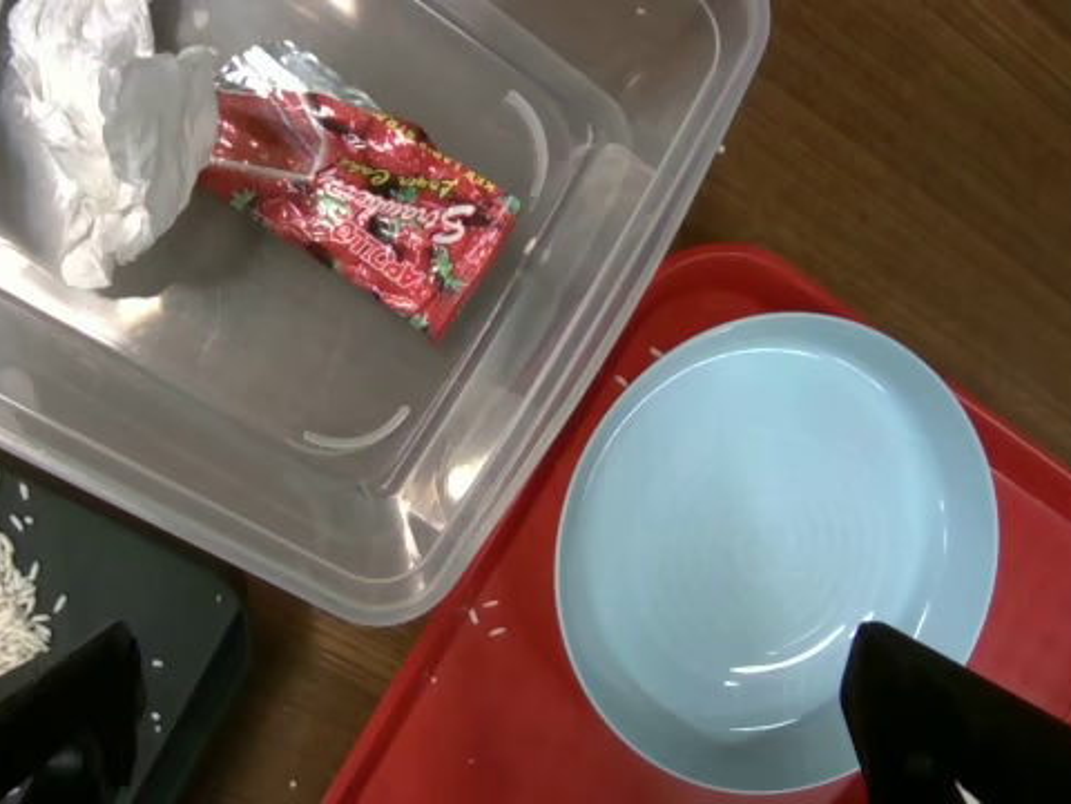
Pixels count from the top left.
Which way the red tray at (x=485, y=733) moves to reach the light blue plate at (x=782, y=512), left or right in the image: right.
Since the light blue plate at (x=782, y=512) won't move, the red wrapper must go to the right in the image to meet it.
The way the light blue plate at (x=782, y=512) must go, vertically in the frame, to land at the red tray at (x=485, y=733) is down.
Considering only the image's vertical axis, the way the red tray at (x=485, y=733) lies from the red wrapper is down.
